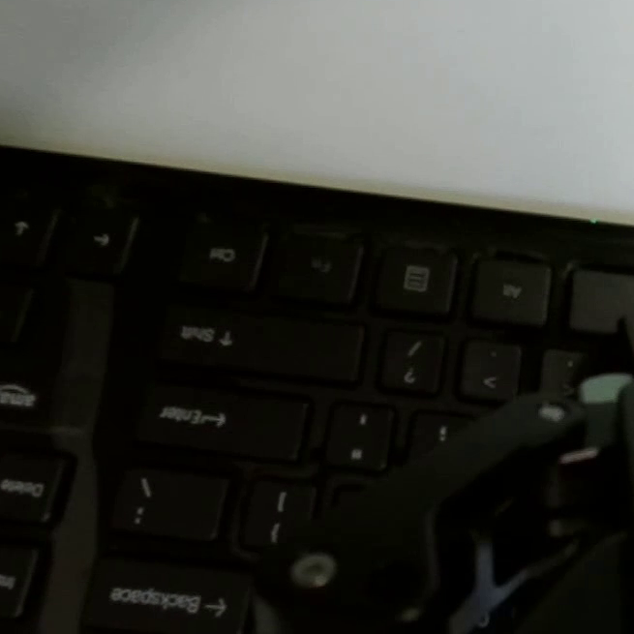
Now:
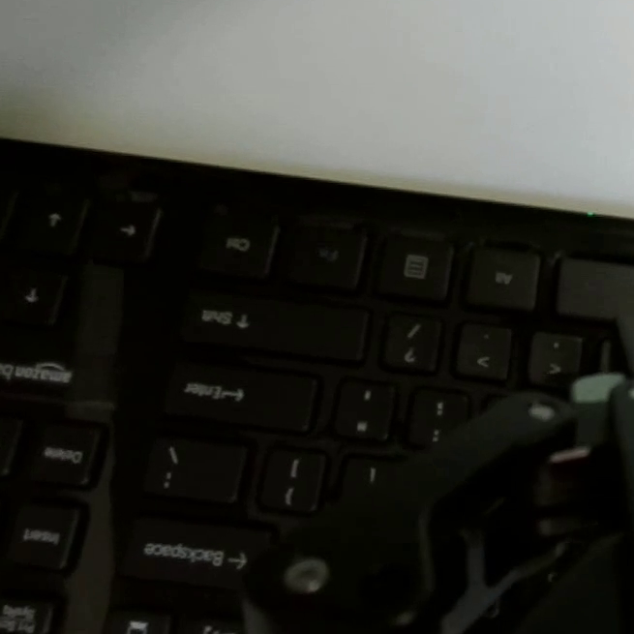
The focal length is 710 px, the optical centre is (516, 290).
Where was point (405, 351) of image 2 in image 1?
[404, 371]
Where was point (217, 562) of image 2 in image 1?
[192, 609]
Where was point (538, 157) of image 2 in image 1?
[547, 164]
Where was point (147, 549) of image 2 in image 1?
[114, 594]
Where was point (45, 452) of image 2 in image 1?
[1, 485]
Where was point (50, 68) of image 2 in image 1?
[26, 71]
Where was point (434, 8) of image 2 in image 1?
[435, 9]
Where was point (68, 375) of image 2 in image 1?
[31, 398]
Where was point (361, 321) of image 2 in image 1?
[356, 338]
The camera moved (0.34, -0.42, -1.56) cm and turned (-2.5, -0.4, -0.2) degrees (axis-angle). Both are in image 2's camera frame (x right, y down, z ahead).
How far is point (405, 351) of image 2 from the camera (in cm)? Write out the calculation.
Match in image 1: (404, 371)
Lens distortion: small
Corrected for the turn = (404, 371) rotated by (2.5, 0.4, 0.2) degrees = (409, 339)
Shift in y = 339 - 351 = -12 px
Pixels from centre = 339 - 290 = 49 px
Depth = (focal length × move down - pixels from centre × move ahead) / shift = (710 × (-0.42) - 49 × (-1.56)) / (-12) = (-298.2 - (-76.44)) / (-12) = -221.76 / (-12) = 18.5 cm
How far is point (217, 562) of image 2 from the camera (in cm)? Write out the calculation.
Match in image 1: (192, 609)
Lens distortion: small
Corrected for the turn = (192, 609) rotated by (2.5, 0.4, 0.2) degrees = (203, 570)
Shift in x = 203 - 217 = -14 px
Pixels from centre = 203 - 516 = -313 px
Depth = (focal length × move right - pixels from centre × move ahead) / shift = (710 × 0.34 - (-313) × (-1.56)) / (-14) = (241.4 - 488.28) / (-14) = -246.88 / (-14) = 17.6 cm
